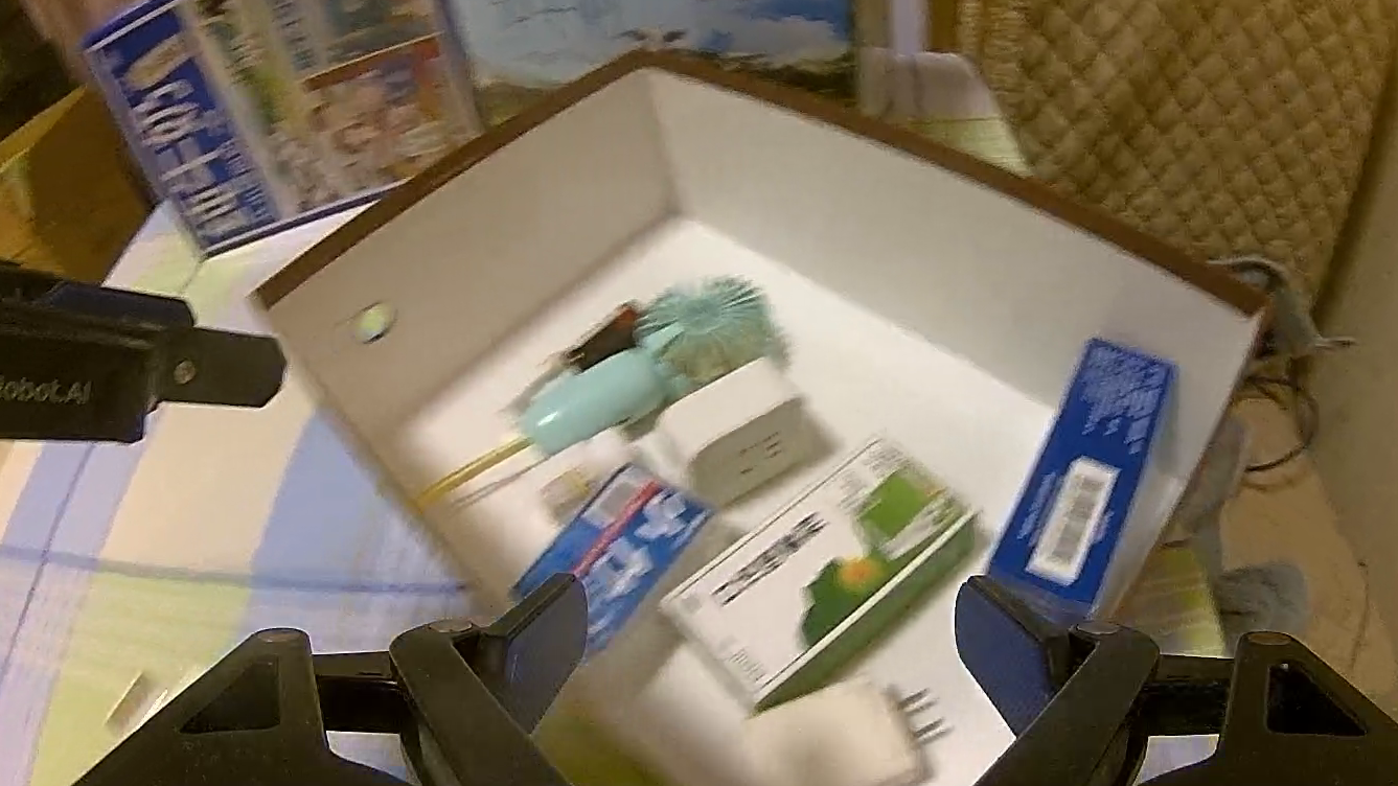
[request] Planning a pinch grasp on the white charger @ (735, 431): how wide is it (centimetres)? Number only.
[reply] 5.7
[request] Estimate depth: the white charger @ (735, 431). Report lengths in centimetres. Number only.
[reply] 31.5
